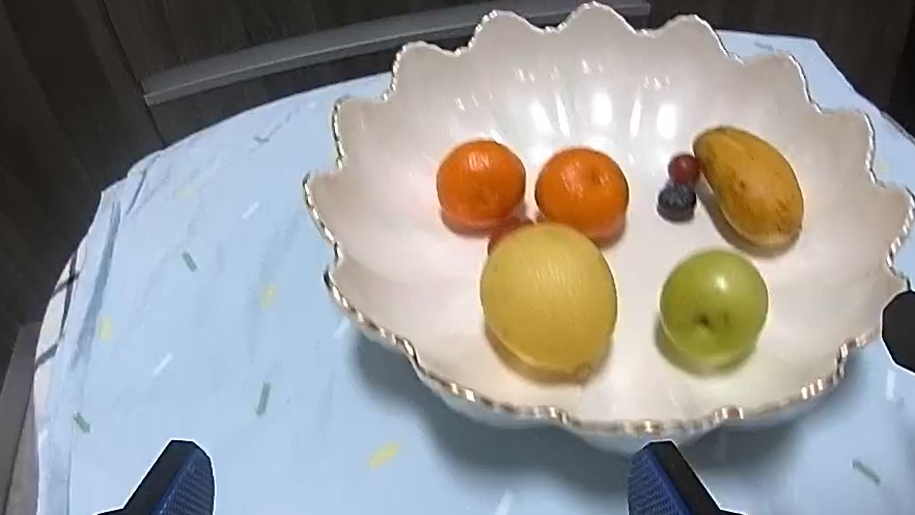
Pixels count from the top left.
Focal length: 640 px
1. From the camera's view, which side of the yellow pear-like fruit near (548, 299) should you push, right or left, to slide it toward the mango near (750, 200)?
A) right B) left
B
2. Suppose the lens faces south horizontally: is the mango near (750, 200) more to the west or east of the image centre?
A) west B) east
A
3. A point one quarter of the way from the yellow pear-like fruit near (548, 299) toward the green apple near (714, 304) lies on which side of the yellow pear-like fruit near (548, 299), left or right?
A) left B) right
B
